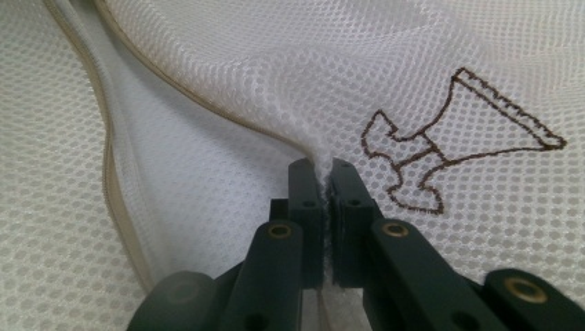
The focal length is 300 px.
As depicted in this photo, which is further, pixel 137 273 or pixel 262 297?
pixel 137 273

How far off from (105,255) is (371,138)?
105 millimetres

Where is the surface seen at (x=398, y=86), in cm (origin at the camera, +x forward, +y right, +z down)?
(13.2, 4.7, -3.5)

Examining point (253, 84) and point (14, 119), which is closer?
point (253, 84)

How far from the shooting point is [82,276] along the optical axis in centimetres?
9.6

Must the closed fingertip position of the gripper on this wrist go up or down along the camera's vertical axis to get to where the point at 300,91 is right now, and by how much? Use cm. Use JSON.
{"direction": "up", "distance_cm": 3.2}

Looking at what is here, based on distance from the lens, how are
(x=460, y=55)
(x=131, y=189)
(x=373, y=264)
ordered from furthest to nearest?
(x=460, y=55)
(x=131, y=189)
(x=373, y=264)

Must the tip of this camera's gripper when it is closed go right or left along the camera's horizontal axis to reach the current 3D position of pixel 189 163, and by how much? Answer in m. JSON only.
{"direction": "left", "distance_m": 0.042}

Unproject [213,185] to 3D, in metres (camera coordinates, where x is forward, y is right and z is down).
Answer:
(0.093, -0.025, 0.006)

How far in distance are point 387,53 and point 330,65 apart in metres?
0.043

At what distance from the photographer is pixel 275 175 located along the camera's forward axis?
9.4cm

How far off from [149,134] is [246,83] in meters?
0.039

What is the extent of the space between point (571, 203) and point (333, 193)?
0.297 feet

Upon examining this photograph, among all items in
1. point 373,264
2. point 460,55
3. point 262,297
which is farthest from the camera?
point 460,55

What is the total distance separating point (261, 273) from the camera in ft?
0.180

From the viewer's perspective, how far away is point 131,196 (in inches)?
3.57

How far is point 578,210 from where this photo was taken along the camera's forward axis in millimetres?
104

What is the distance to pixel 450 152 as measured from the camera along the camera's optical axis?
121 millimetres

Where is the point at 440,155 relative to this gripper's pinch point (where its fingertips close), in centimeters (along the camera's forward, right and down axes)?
(0.7, 5.1, -1.1)

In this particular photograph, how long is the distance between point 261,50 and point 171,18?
40mm

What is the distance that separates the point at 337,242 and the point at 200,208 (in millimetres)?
42

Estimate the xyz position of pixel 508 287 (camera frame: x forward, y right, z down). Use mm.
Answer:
(53, 39, 22)

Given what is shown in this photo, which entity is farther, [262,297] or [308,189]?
[308,189]

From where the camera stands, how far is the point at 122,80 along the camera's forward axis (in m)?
0.122

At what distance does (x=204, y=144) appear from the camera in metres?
0.100

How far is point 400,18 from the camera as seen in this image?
0.499 ft

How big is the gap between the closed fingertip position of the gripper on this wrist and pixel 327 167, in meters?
0.022
